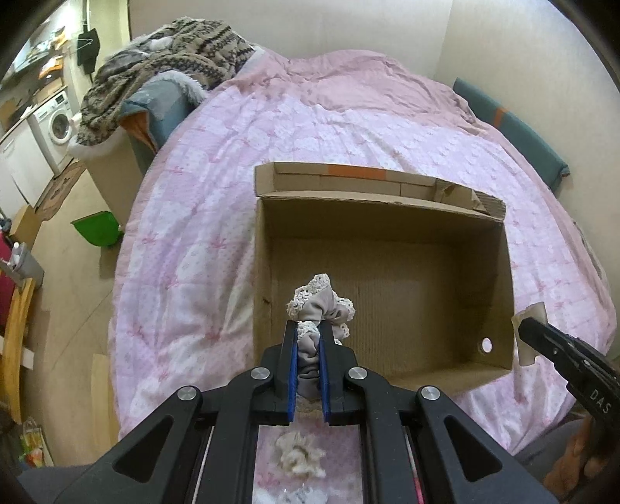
depth from camera for pixel column 283, row 93
Reply in plain English.
Looking through the camera, pixel column 283, row 93 is about 68.5 centimetres away.
Given 200 centimetres, is pixel column 337, row 83 nearer the camera than that? Yes or no?
yes
Is pixel column 378, row 343 less than 20 centimetres out from the lens? Yes or no?
no
Looking at this photo, what's the depth of pixel column 139, row 198? Reply in plain English.
Relative to the camera, pixel column 139, row 198 sits at a depth of 31.2 centimetres.
I need to know if pixel column 361, row 289 is closer than 18 centimetres to the camera. Yes or no?
no
